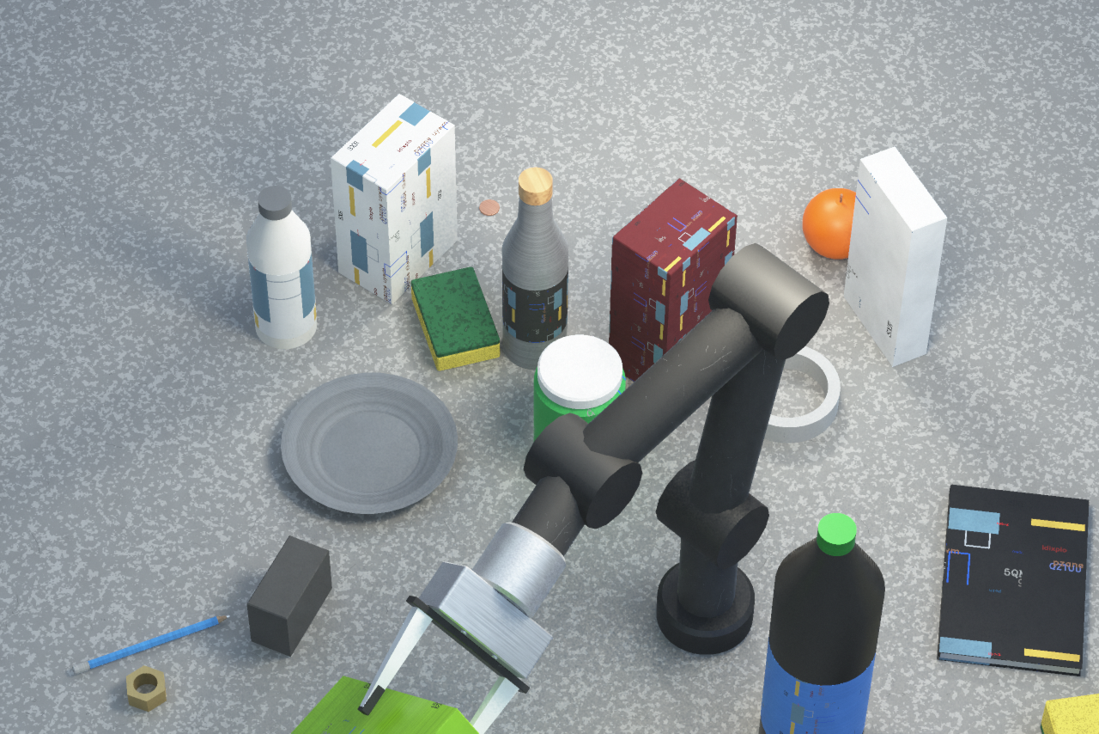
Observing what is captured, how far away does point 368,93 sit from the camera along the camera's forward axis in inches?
127.00

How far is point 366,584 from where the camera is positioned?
9.383 ft

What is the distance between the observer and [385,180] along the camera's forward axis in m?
2.936

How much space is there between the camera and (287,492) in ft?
9.585

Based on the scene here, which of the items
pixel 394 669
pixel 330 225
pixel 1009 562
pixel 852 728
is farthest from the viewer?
pixel 330 225

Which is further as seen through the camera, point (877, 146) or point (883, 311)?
point (877, 146)

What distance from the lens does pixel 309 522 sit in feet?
9.518

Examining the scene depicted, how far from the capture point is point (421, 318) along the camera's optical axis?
303.0 cm

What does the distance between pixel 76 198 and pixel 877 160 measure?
0.786m

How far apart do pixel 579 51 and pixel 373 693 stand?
3.152 ft

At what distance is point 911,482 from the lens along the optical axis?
9.620 ft

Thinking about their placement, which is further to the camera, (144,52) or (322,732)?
(144,52)

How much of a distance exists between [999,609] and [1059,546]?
90 mm

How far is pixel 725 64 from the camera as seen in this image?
3.253m

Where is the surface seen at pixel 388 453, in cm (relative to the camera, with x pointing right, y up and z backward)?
(-14.6, -7.8, -294.4)

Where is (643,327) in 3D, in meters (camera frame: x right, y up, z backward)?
(0.085, 0.036, -2.929)

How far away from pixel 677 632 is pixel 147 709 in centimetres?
45.9

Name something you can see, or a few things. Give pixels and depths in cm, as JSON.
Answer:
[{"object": "plate", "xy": [369, 443], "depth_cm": 295.1}, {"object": "box", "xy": [395, 198], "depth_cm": 295.2}]
